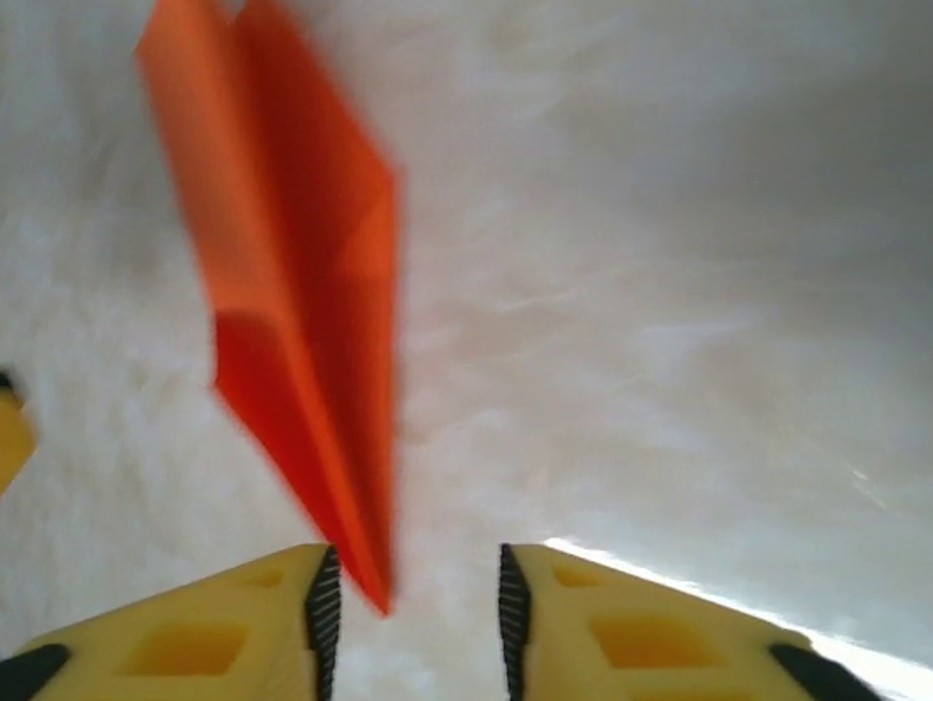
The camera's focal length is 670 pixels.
length the orange-red paper plane at column 293, row 368 please
202 millimetres
